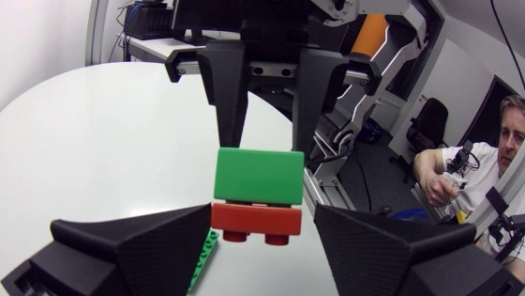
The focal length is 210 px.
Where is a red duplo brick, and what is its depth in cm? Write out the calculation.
Pixel: (256, 219)
Opposite edges: (211, 221), (300, 227)
Size in the image = √((300 − 211)² + (227 − 221)²) = 89 px
Real size ≈ 3.2 cm
Distance from the camera = focal length × real size / size in the image = 210 × 3.2 / 89 = 7.6 cm
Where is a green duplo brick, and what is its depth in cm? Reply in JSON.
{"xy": [259, 176], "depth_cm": 7.5}
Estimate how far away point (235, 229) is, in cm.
7.3
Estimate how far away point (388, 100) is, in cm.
277.6
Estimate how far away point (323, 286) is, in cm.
27.1
